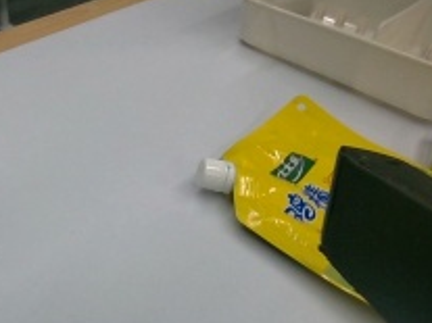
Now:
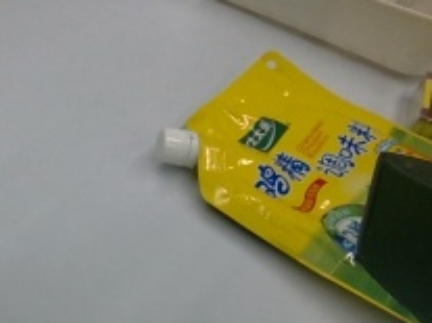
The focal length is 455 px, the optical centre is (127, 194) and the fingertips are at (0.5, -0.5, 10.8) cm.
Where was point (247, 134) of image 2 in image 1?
[278, 167]
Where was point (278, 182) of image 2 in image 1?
[305, 209]
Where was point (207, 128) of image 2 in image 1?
[242, 160]
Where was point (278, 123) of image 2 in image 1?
[306, 159]
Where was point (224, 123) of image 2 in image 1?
[257, 157]
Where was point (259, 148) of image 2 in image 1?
[289, 180]
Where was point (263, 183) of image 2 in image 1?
[291, 209]
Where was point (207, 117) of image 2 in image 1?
[242, 151]
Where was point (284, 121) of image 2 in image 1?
[312, 157]
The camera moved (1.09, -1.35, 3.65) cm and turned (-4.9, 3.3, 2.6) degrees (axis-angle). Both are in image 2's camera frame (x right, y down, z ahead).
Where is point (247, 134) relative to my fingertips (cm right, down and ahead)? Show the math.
Match in image 1: (278, 167)
Lens distortion: small
With the camera's turn undone = (278, 167) rotated by (4.9, -3.3, -2.6) degrees = (248, 122)
Shift in y = 122 − 134 = -12 px
Pixels from centre = 122 − 194 = -72 px
Depth = (focal length × move down − pixels from centre × move ahead) ÷ shift = (455 × (-1.35) − (-72) × 3.65) ÷ (-12) = (-614.25 − (-262.8)) ÷ (-12) = -351.45 ÷ (-12) = 29.3 cm
Right of the camera = (x − centre x) × depth ÷ focal length = (247 − 127) × 29.3 ÷ 455 = 7.7 cm
Down from the camera = (y − centre y) × depth ÷ focal length = (134 − 194) × 29.3 ÷ 455 = -3.9 cm
From the fingertips = (right, down, depth) − fingertips = (7.7, -3.9, 29.3) − (0.5, -0.5, 10.8) = (7.2, -3.4, 18.5) cm
Between the fingers? no
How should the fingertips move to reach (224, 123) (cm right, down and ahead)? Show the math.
Match in image 1: (257, 157)
Lens distortion: small, but the shift is too small to rely on once the turn is undone
Depth ≈ 29.0 cm
Right of the camera = (x − centre x) × depth ÷ focal length = (224 − 127) × 29.0 ÷ 455 = 6.2 cm
Down from the camera = (y − centre y) × depth ÷ focal length = (123 − 194) × 29.0 ÷ 455 = -4.5 cm
From the fingertips = (right, down, depth) − fingertips = (6.2, -4.5, 29.0) − (0.5, -0.5, 10.8) = (5.7, -4.0, 18.2) cm
Between the fingers? no
